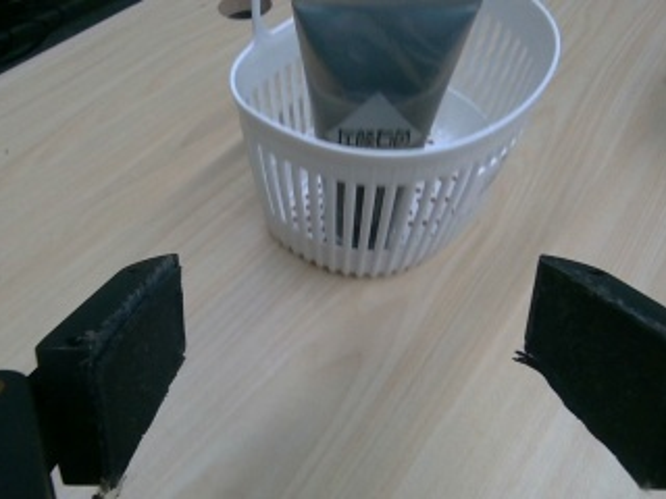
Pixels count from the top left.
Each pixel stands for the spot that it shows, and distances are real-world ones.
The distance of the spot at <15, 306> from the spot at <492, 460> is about 0.256m.
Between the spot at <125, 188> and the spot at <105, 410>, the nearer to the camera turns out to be the spot at <105, 410>.
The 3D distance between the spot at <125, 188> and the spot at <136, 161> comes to 0.024m.
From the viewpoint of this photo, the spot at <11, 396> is 0.058m away.
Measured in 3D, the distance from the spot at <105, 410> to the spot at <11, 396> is 0.012m.
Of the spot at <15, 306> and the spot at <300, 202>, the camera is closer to the spot at <300, 202>.
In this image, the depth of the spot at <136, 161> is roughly 0.301m.
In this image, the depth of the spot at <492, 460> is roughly 0.203m.
